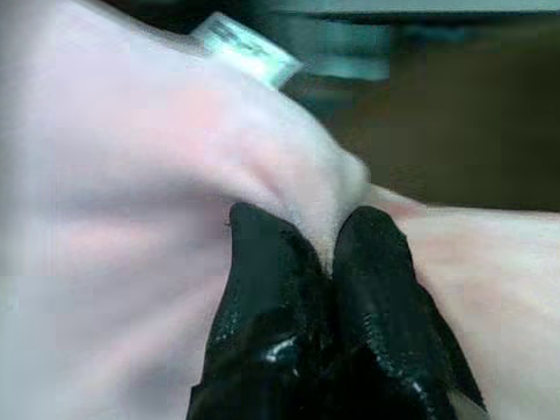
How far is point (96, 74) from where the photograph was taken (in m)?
0.12

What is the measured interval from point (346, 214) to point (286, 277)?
0.02 meters

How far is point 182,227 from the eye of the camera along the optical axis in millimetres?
108

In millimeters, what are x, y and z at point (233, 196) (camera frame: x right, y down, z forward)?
(-9, -3, 94)

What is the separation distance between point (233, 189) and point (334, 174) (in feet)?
0.07

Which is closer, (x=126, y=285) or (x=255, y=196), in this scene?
(x=255, y=196)

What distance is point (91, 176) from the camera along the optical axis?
11.7cm

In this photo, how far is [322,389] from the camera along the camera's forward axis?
0.206 feet

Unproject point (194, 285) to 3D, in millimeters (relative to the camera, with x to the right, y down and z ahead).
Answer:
(-20, 17, 110)

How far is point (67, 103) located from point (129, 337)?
6.3 cm

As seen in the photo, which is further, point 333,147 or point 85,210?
point 85,210

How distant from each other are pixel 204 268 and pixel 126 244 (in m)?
0.02

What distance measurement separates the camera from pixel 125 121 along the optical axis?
11.3cm

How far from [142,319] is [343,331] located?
0.218 feet

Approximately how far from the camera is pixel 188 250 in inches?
4.28

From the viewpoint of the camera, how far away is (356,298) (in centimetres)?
6.6

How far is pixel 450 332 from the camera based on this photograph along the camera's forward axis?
70 millimetres

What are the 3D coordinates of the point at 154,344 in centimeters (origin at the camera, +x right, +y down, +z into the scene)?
(-3.0, 3.2, 11.5)

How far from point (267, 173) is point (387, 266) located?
0.096 feet

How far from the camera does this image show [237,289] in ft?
0.23
